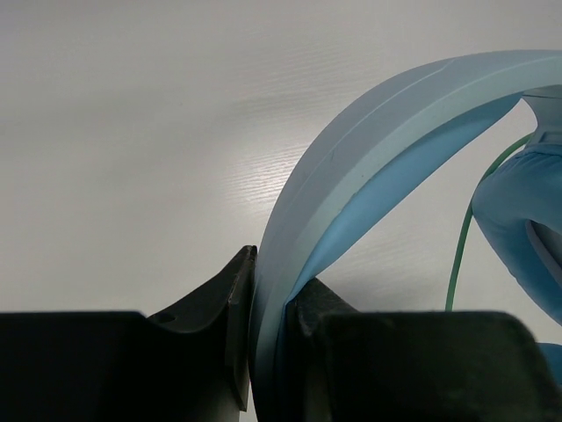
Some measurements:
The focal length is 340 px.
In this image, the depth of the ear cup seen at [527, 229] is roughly 5.9 inches.
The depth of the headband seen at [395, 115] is 3.4 inches.
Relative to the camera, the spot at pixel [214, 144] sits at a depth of 12.6 inches.
